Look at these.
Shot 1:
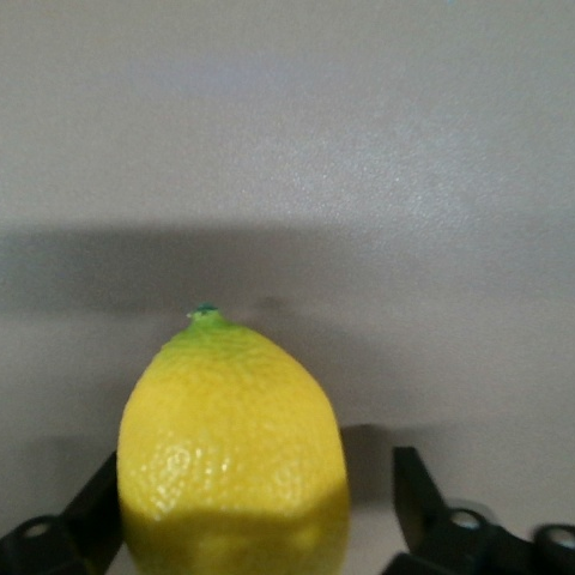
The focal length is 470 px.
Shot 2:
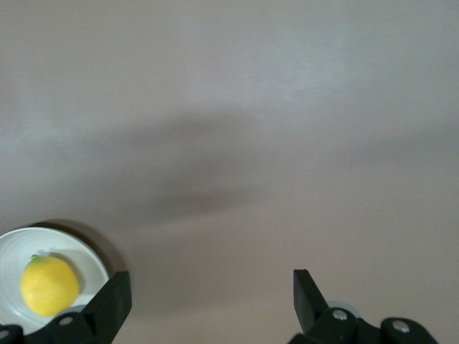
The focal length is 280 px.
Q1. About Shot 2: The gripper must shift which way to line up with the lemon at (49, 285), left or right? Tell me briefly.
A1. Left, judging by the image.

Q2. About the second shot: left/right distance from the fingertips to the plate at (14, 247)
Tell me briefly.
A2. Estimate: 31 cm to the left.

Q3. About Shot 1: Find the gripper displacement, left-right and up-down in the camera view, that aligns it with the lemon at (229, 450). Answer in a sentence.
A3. Move the gripper 1 cm to the left and 3 cm up.

